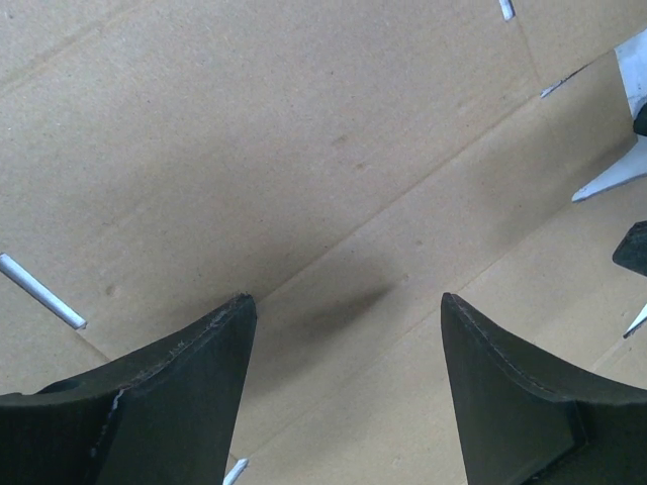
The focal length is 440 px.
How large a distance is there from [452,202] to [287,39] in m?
0.082

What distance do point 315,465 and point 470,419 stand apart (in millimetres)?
102

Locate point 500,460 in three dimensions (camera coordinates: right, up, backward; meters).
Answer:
(0.034, -0.042, -0.081)

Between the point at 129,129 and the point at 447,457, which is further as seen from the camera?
the point at 447,457

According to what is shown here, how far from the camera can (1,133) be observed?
0.407 feet

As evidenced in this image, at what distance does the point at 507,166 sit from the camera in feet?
0.547

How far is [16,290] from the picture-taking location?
0.446ft

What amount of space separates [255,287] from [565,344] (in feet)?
0.511

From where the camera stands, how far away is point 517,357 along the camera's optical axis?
86mm

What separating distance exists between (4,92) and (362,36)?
0.100 meters

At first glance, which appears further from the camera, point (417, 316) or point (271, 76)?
point (417, 316)

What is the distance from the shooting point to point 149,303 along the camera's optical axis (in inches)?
5.77

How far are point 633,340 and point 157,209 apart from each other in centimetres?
24.0

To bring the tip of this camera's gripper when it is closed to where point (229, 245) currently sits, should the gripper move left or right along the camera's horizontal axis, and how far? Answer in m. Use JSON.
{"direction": "left", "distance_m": 0.038}

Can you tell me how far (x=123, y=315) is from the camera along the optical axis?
14.6 centimetres

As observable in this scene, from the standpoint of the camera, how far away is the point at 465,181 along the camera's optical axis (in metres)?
0.164

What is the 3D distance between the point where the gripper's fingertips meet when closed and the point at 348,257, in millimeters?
19

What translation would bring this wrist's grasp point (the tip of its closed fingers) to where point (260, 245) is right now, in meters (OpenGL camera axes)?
(-0.029, 0.020, -0.002)

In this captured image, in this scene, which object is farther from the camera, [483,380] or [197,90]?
[197,90]

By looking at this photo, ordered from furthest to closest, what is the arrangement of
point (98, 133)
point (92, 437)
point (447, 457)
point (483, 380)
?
point (447, 457) > point (98, 133) > point (483, 380) > point (92, 437)

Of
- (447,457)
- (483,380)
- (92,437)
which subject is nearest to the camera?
(92,437)

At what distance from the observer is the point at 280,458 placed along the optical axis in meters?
0.178

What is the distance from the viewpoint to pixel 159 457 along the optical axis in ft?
0.272

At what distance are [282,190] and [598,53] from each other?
136 mm

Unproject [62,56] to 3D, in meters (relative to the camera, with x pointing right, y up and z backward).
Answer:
(-0.068, 0.049, -0.122)

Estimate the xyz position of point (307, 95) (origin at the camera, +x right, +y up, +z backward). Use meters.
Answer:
(-0.005, 0.047, -0.140)

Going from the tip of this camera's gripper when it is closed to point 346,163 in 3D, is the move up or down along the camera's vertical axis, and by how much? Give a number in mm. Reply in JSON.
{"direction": "up", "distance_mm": 48}
